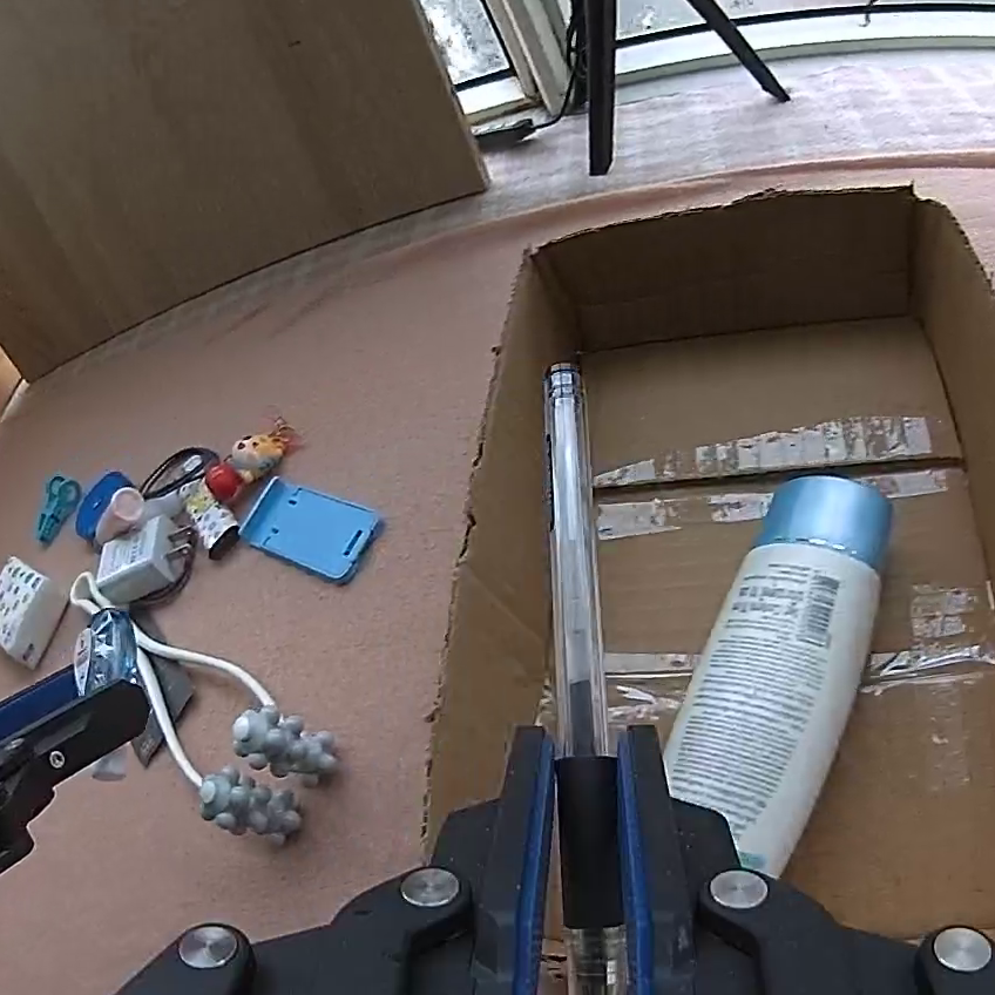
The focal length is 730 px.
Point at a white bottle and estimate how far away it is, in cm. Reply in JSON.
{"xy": [758, 729], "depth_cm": 18.5}
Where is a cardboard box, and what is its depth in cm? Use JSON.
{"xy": [752, 342], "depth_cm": 29.6}
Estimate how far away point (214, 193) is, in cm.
44.3
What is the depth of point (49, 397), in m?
0.546
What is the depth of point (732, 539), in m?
0.255
